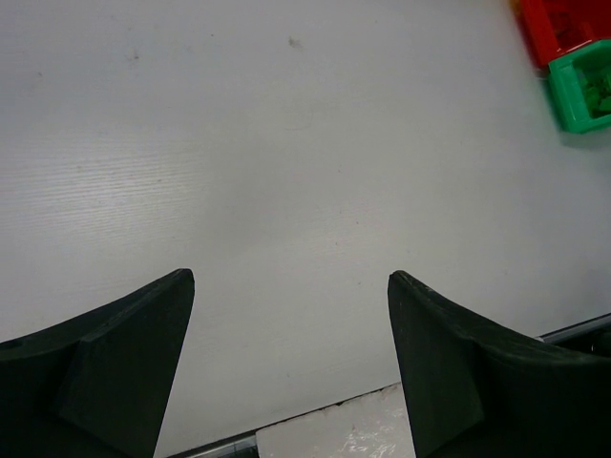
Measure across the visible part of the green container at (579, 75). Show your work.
Actual size ≈ 12.3 cm
Opposite edges: (579, 49), (579, 133)
Size in the image = 133 - 49 = 84 px
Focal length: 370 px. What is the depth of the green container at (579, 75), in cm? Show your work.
Depth = focal length * actual size / size in the image = 370 * 12.3 / 84 = 54.2 cm
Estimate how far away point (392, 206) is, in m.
0.473
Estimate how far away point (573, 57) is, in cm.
55.8
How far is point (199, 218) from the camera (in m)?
0.394
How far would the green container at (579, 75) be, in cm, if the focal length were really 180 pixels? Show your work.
Depth = focal length * actual size / size in the image = 180 * 12.3 / 84 = 26.4 cm
